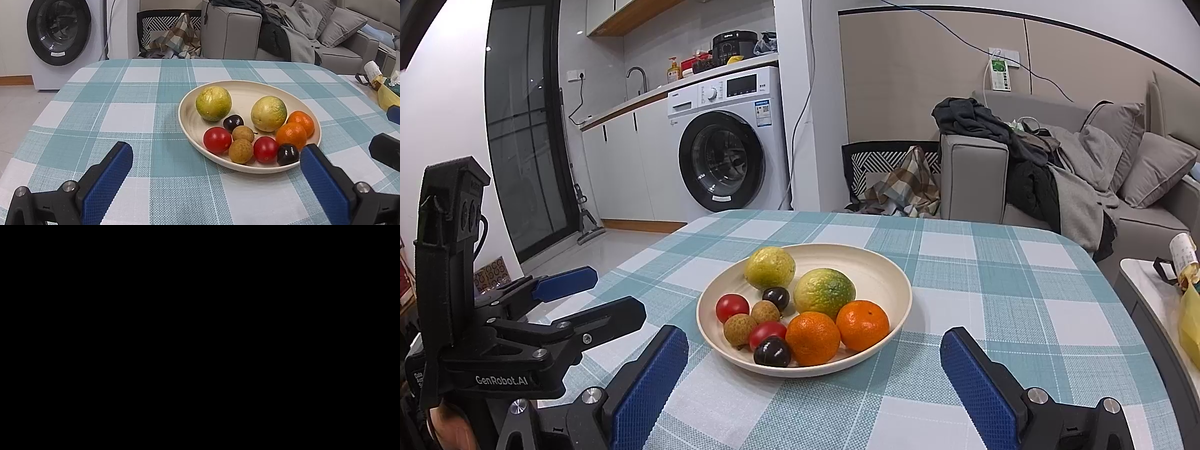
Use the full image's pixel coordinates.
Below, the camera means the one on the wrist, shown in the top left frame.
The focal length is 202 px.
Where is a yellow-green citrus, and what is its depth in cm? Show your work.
Location: (213, 103)
Endpoints: (199, 114), (229, 92)
Size in the image = sqrt((229 - 199)^2 + (114 - 92)^2) = 37 px
Real size ≈ 4.9 cm
Distance = focal length * real size / size in the image = 202 * 4.9 / 37 = 26.8 cm
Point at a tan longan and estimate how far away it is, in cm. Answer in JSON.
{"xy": [243, 134], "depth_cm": 22.7}
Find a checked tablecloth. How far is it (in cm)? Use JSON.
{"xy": [143, 116], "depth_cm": 28.0}
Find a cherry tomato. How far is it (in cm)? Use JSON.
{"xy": [217, 140], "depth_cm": 21.5}
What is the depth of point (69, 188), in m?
0.060
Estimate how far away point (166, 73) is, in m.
0.418
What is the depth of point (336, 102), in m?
0.370
